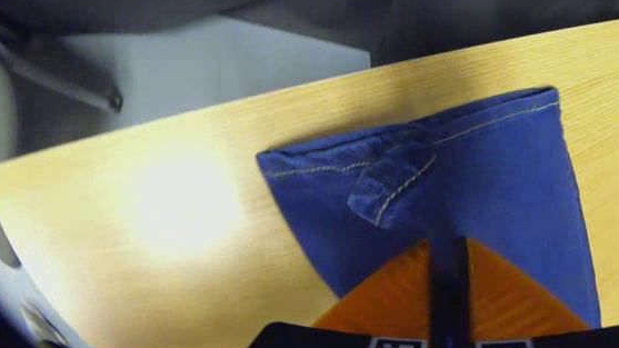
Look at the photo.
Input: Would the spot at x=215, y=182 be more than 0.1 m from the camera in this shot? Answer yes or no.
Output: Yes
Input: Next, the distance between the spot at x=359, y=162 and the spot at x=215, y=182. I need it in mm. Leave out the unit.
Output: 104
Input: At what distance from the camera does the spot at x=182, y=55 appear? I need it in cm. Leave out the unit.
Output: 102.7
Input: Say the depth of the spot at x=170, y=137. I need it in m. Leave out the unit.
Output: 0.245
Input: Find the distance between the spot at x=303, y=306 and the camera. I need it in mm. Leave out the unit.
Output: 263
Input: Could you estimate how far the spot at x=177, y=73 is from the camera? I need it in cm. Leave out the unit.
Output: 103.7
